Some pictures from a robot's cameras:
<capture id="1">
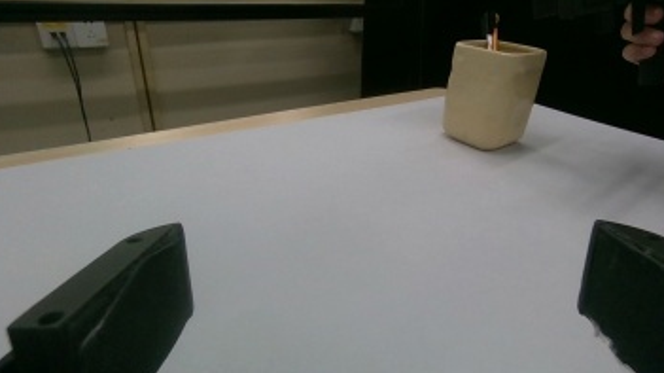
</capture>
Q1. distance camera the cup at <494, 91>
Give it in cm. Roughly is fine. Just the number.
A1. 44

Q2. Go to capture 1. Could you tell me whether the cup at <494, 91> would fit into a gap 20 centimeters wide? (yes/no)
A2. yes

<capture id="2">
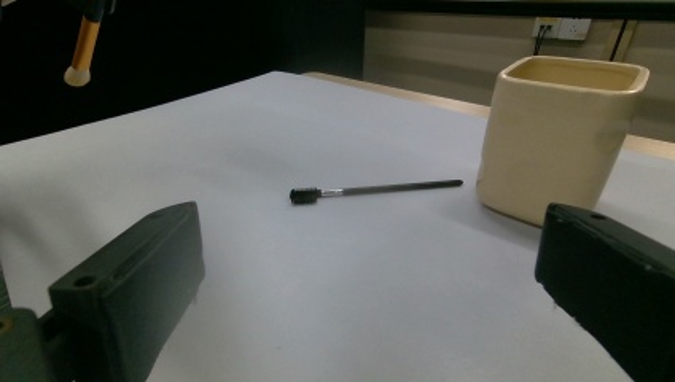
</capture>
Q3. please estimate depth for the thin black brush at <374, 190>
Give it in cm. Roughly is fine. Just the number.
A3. 32

